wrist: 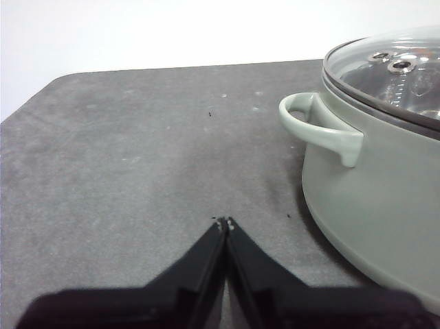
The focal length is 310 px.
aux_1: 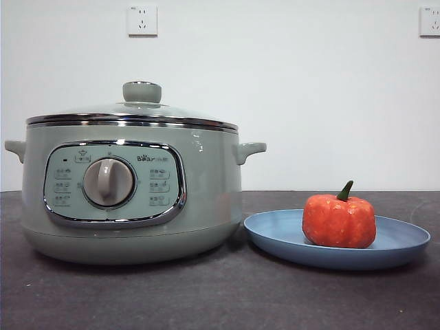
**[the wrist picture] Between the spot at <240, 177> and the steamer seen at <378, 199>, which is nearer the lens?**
steamer seen at <378, 199>

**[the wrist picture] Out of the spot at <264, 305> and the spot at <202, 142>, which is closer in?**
spot at <264, 305>

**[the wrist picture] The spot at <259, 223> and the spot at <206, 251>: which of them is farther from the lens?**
spot at <259, 223>

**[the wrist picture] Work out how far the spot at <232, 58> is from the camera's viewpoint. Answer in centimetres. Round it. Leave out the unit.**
75

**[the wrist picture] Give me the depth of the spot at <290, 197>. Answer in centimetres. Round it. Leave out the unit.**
32

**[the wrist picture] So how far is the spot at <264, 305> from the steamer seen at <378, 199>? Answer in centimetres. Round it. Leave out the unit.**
15

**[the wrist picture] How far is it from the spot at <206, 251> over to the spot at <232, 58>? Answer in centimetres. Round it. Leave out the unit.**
71

